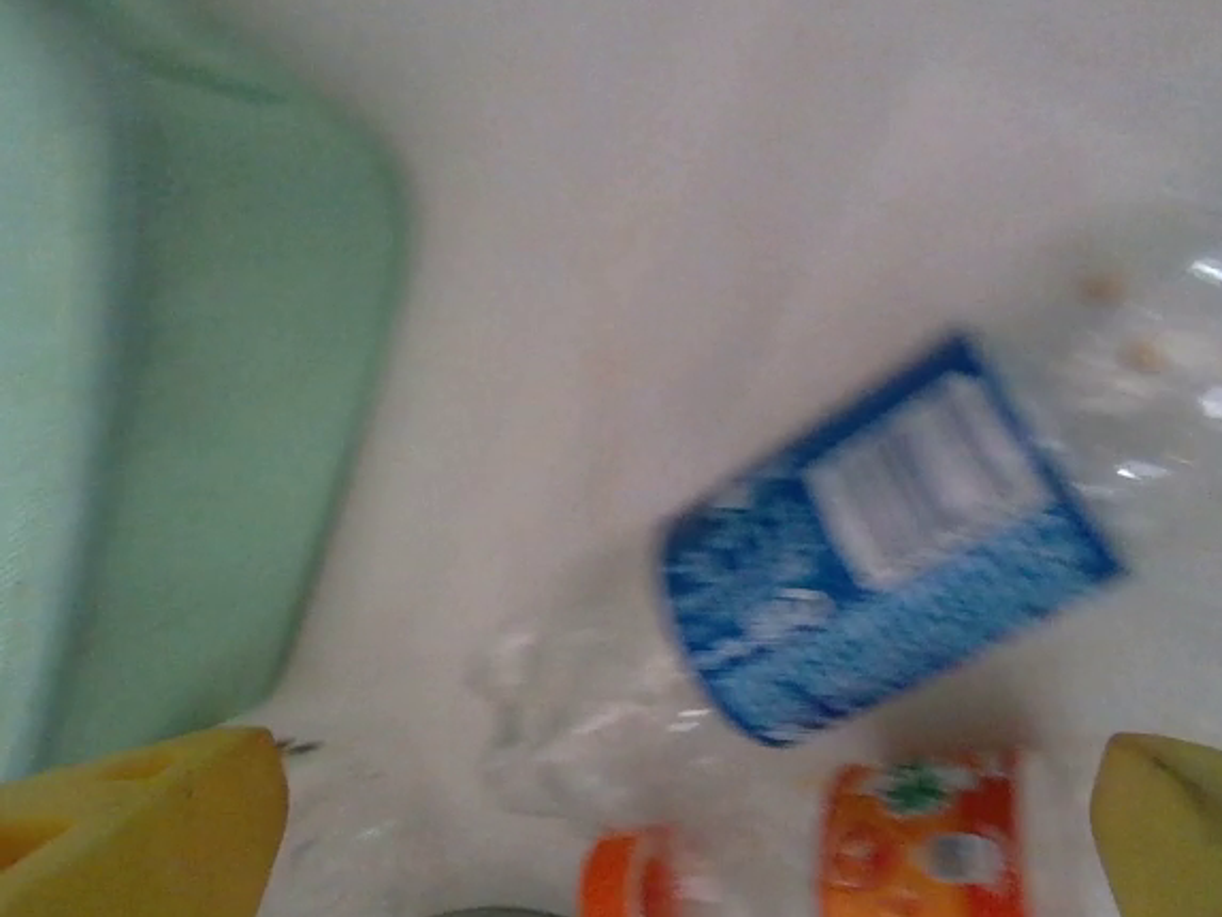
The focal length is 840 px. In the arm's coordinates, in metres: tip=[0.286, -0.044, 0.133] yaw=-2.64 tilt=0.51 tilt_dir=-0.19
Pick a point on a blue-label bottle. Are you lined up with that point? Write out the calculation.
Blue-label bottle: at (886, 538)
Going straight down, the gripper lands at: (830, 610)
Error right in the image ≈ 0.009 m
Error up in the image ≈ 0.014 m
Image right, in the arm's axes = (cos(yaw), sin(yaw)) = (cos(-2.64), sin(-2.64)) = (-0.877, -0.481)
Image up, in the arm's axes = (-sin(yaw), cos(yaw)) = (0.481, -0.877)
Move = error right × image right + error up × image up = 0.009 × (-0.877, -0.481) + 0.014 × (0.481, -0.877) = (-0.001, -0.017) m
Target = tip + move = (0.286, -0.044) + (-0.001, -0.017) = (0.285, -0.061) m
Length of the move = √((-0.001)² + (-0.017)²) = 0.017 m
Lined up (within 0.02 m)? 0.017 < 0.02, so yes
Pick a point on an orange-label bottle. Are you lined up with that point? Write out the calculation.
Orange-label bottle: at (922, 913)
Going straight down, the gripper lands at: (830, 610)
Error right in the image ≈ 0.019 m
Error up in the image ≈ -0.058 m
Image right, in the arm's axes = (cos(yaw), sin(yaw)) = (cos(-2.64), sin(-2.64)) = (-0.877, -0.481)
Image up, in the arm's axes = (-sin(yaw), cos(yaw)) = (0.481, -0.877)
Move = error right × image right + error up × image up = 0.019 × (-0.877, -0.481) + (-0.058) × (0.481, -0.877) = (-0.045, 0.042) m
Target = tip + move = (0.286, -0.044) + (-0.045, 0.042) = (0.241, -0.002) m
Length of the move = √((-0.045)² + 0.042²) = 0.062 m
Lined up (within 0.02 m)? 0.062 ≥ 0.02, so no
